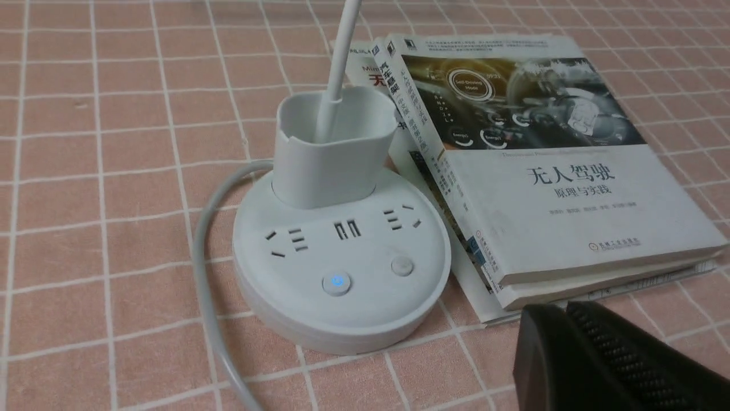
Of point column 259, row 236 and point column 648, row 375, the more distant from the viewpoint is point column 259, row 236.
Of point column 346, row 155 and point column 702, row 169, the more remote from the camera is point column 702, row 169.
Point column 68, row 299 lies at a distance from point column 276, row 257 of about 11.7 cm.
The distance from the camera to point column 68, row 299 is 28.8 cm.
